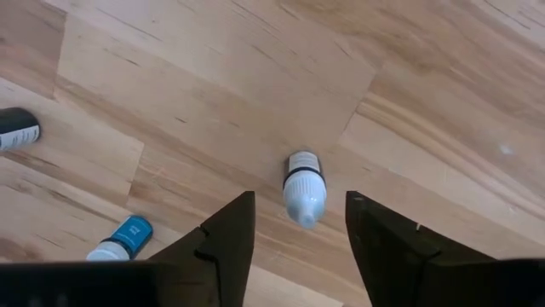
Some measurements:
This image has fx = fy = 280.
Horizontal and vertical move so the jaws point at the small bottle near (305, 193)?
=> I'd say 0.0 centimetres to the right and 0.7 centimetres up.
Approach-axis distance from fingertips to the white cap near (108, 251), please.
=> Around 1.0 centimetres to go.
From the wrist camera view, how far is the tiny bottle near (20, 126) from the fingertips?
=> 14.0 centimetres, roughly.
